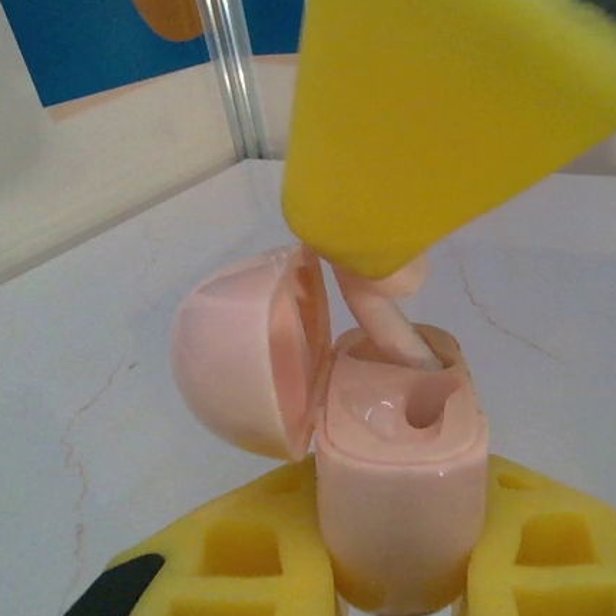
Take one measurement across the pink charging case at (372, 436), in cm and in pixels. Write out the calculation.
Real size: about 4.6 cm
Endpoints: (235, 265), (469, 555)
Size in pixels = sqrt((469 - 235)^2 + (555 - 265)^2) = 373 px
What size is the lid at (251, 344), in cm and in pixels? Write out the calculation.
Real size: about 2.6 cm
Endpoints: (239, 445), (263, 253)
Size in pixels = sqrt((263 - 239)^2 + (445 - 253)^2) = 193 px
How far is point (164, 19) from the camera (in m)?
0.672
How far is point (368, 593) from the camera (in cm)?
6.4
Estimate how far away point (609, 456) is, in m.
0.264
